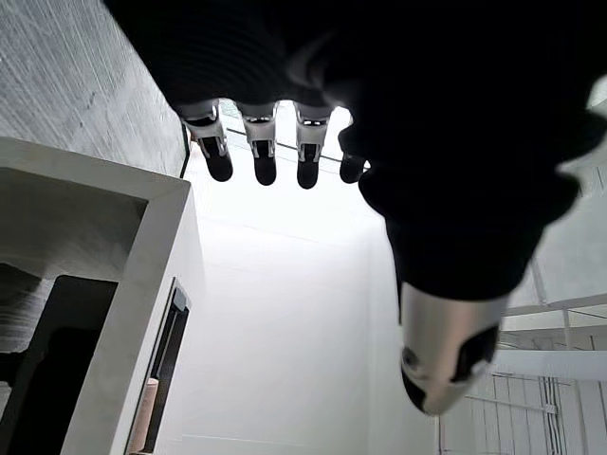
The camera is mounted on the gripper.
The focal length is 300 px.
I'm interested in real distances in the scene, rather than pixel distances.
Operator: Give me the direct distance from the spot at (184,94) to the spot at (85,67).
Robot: That's roughly 1.254m.
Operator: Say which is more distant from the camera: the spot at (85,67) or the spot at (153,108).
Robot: I think the spot at (153,108).
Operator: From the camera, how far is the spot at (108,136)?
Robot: About 1.235m.
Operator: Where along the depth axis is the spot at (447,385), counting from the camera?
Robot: Somewhere near 0.145m.
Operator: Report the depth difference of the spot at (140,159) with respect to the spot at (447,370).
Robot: 1.457m farther.
